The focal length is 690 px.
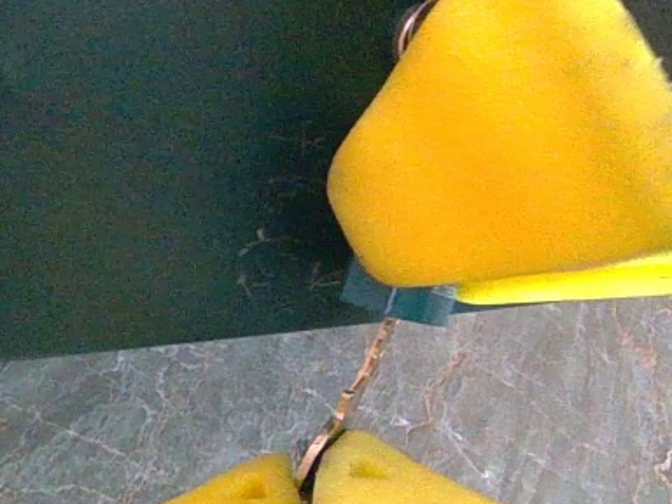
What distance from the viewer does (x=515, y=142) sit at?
0.063 metres

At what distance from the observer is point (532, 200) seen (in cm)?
6.2

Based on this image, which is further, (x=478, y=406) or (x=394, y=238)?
(x=478, y=406)

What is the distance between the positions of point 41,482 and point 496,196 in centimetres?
12.9

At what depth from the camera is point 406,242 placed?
2.97 inches

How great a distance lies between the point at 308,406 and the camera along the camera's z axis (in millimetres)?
192

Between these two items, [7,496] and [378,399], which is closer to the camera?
[7,496]

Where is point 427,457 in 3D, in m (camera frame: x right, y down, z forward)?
(0.026, 0.059, 0.204)

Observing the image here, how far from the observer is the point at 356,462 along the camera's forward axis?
3.37 inches

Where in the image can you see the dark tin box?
(63, 62)

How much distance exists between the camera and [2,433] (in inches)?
5.91

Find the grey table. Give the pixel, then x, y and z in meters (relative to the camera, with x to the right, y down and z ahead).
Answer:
[658, 412], at (0.121, 0.060, 0.266)

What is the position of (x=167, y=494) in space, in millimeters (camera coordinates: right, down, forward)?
(-40, 57, 162)

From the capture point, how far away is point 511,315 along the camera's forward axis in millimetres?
251

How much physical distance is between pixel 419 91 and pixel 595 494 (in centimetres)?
20.1

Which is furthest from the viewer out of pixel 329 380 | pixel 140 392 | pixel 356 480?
pixel 329 380

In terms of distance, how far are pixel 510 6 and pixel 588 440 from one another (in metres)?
0.212

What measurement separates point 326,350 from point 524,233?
0.146m

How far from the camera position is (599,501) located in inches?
9.04

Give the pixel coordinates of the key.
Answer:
[352,394]
